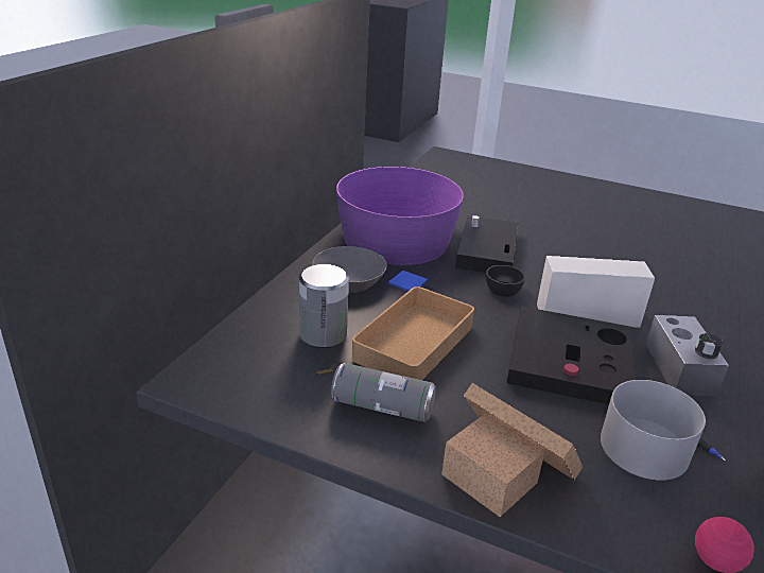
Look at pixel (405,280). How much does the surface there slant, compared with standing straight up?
90°
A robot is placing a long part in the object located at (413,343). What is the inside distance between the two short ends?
19 cm
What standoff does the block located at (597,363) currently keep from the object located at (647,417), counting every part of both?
2 cm
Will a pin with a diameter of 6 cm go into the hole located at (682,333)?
no
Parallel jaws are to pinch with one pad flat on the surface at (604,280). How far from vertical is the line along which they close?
89°
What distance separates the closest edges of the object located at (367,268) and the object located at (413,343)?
7 cm
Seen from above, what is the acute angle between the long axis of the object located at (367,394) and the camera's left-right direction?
16°
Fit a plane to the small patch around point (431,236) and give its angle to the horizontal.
80°
